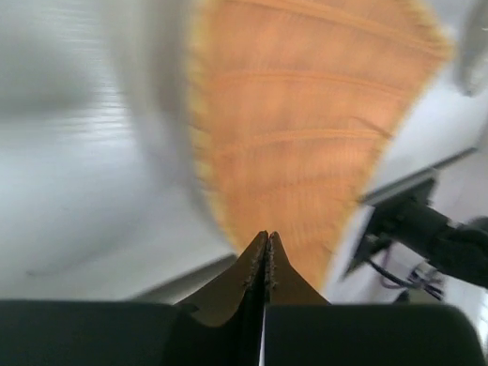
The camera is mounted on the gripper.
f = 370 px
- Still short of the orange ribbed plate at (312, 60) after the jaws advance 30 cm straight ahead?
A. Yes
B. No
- B. No
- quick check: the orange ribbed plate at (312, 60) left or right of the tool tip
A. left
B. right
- B. right
